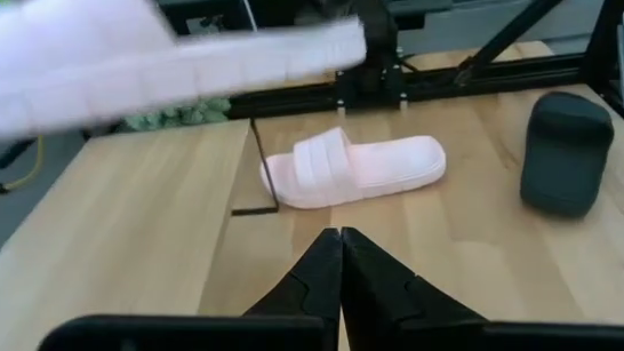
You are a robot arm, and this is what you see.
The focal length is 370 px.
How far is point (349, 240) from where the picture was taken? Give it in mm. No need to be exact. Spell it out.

Ninety-two millimetres

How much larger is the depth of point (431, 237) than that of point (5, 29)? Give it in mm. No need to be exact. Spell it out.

Two hundred seventy-six millimetres

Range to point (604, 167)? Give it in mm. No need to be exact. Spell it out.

Four hundred thirty-seven millimetres

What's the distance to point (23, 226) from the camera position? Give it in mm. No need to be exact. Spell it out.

Three hundred twenty-three millimetres

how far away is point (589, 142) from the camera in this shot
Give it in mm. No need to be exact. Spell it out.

Four hundred sixty-one millimetres

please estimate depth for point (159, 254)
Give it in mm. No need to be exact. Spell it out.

Two hundred seventy-seven millimetres

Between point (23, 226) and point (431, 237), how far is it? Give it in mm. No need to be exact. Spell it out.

Four hundred ten millimetres

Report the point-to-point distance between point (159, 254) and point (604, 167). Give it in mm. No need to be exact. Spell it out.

Four hundred ninety-one millimetres

